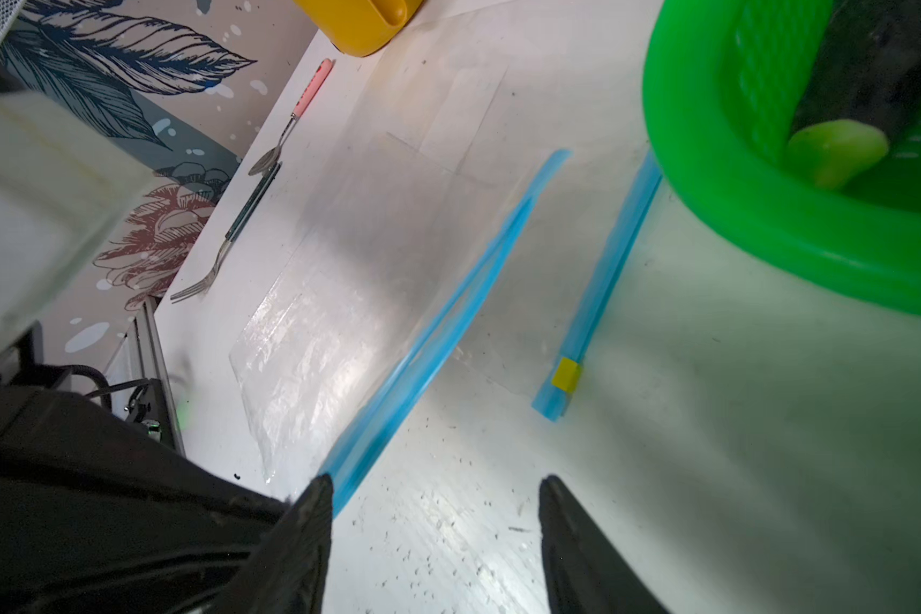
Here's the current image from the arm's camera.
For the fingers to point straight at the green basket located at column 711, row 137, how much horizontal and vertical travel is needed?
Right: 67 mm; up: 79 mm
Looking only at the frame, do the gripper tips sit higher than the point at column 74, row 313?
No
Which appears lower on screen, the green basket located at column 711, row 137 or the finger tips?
The finger tips
